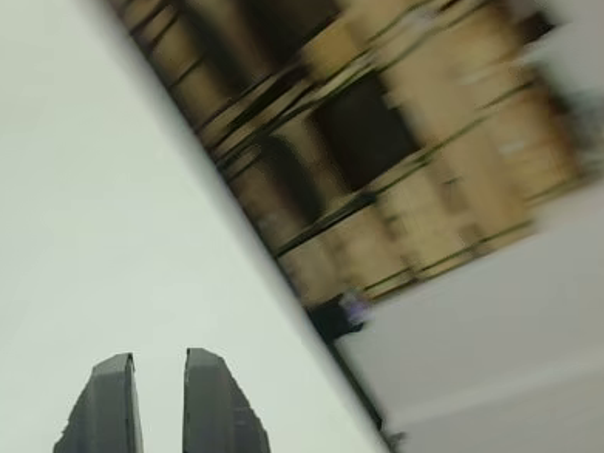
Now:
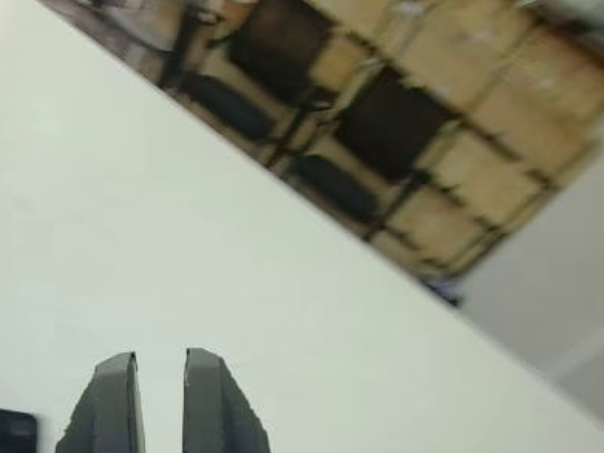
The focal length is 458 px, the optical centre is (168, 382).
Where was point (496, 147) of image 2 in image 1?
[445, 194]
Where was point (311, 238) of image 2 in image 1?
[203, 254]
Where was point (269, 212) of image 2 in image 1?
[161, 204]
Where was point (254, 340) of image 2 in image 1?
[31, 407]
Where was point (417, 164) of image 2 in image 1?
[373, 185]
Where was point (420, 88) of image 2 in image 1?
[398, 110]
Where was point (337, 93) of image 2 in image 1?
[321, 82]
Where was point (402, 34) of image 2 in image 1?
[402, 45]
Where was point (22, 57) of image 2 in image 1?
out of view
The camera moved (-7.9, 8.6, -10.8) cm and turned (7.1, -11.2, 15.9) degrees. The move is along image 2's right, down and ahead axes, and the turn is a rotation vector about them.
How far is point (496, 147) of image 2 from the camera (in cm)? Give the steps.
Match in image 1: (445, 194)
Lens distortion: small
Without the rotation = (445, 194) rotated by (-7.1, 11.2, -15.9) degrees = (499, 151)
Disparity in y = 151 − 147 = 4 px, too small to triangulate
Depth by eye ≈ 215.2 cm
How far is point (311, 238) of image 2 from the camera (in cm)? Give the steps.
Match in image 1: (203, 254)
Lens distortion: small
Without the rotation = (203, 254) rotated by (-7.1, 11.2, -15.9) degrees = (263, 293)
Disparity in y = 293 − 238 = 55 px
Pixels from centre = 293 − 382 = -89 px
Depth = (focal length × move down − pixels from centre × move ahead) ÷ disparity = (458 × 8.6 − (-89) × (-10.8)) ÷ 55 = (3938.8 − 961.2) ÷ 55 = 2977.6 ÷ 55 = 54.1 cm
